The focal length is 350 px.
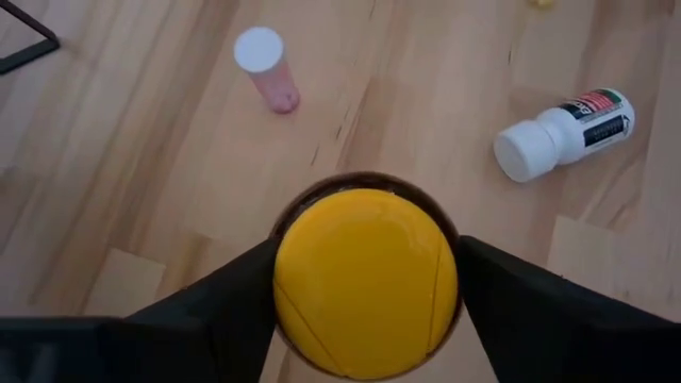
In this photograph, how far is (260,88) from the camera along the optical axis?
0.204 meters

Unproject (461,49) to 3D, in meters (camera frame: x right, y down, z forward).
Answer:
(0.083, -0.102, 0.241)

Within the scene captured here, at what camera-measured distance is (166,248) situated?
22.7 centimetres

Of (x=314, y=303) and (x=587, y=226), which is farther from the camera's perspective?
(x=587, y=226)

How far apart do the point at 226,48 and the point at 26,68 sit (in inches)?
5.90

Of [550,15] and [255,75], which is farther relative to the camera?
[550,15]

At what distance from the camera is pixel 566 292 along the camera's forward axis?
2.74 inches

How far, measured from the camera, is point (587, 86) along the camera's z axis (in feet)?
0.763

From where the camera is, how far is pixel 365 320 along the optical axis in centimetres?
8.3

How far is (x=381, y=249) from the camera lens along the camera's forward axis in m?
0.083

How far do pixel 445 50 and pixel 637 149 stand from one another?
143mm

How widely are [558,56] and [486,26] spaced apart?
0.053 m

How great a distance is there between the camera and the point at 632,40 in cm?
23.6

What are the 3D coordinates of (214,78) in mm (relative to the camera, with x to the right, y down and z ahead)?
(-92, -83, 245)

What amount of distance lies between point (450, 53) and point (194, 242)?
8.57 inches

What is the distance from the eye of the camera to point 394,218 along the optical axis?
0.084 m

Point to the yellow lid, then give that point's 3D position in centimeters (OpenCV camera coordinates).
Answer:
(366, 282), at (0.6, 2.1, 8.3)
